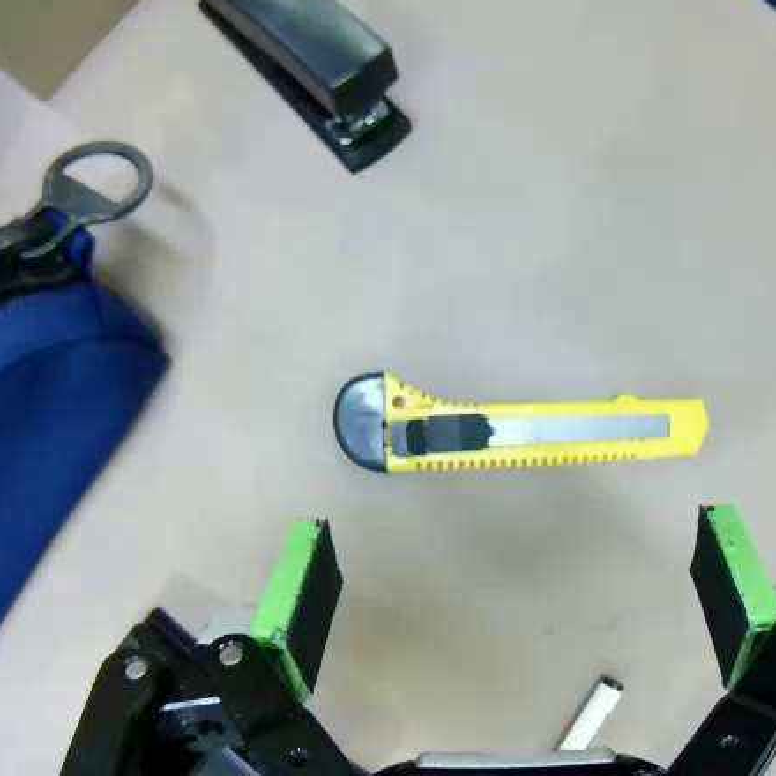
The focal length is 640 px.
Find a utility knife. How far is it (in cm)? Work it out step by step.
Pixel: (521, 432)
Endpoints: (334, 422), (708, 422)
Size in pixels = 708 − 334 = 374 px
Actual size ≈ 15.3 cm
Depth = focal length × actual size / size in pixels = 640 × 15.3 / 374 = 26.2 cm
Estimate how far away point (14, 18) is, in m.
0.186
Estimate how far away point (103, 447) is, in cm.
21.3
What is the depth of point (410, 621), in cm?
23.8
